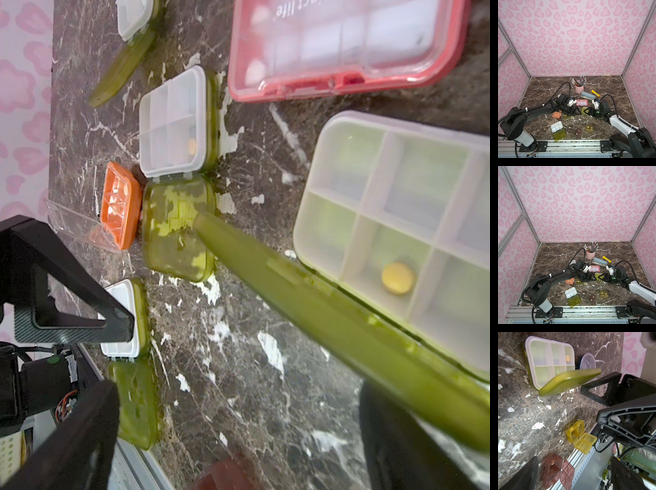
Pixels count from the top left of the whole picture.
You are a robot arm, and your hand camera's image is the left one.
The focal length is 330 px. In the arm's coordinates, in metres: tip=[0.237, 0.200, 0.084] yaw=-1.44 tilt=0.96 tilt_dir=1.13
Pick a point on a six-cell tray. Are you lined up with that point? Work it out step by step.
Six-cell tray: pixel (457, 239)
Spot straight below the gripper: (375, 333)
Gap right in the image ≈ 0.035 m
Gap up in the image ≈ 0.042 m
Image right, in the arm's axes = (cos(yaw), sin(yaw)) = (cos(-1.44), sin(-1.44)) = (0.130, -0.991)
Image up, in the arm's axes = (-sin(yaw), cos(yaw)) = (0.991, 0.130)
Move = gap right × image right + gap up × image up = 0.035 × (0.130, -0.991) + 0.042 × (0.991, 0.130) = (0.046, -0.029) m
Target = tip + move = (0.237, 0.200) + (0.046, -0.029) = (0.283, 0.171) m
Distance to move = √(0.046² + (-0.029)²) = 0.054 m
Lined up (within 0.02 m)? 0.054 ≥ 0.02, so no
